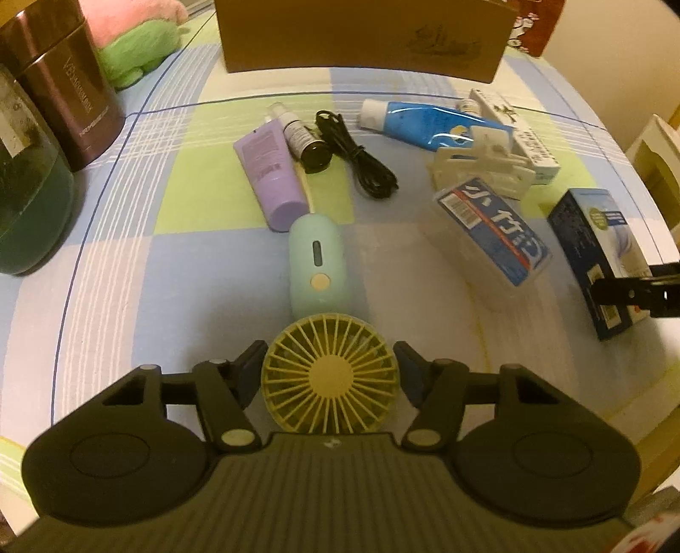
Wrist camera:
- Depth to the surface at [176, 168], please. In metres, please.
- 0.240 m
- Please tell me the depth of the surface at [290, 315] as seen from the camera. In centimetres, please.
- 18.4 cm
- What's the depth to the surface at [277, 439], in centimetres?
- 6.0 cm
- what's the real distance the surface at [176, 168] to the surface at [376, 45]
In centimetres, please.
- 25.5 cm
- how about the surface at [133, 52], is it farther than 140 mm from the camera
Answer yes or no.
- yes
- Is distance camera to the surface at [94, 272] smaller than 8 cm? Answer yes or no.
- no
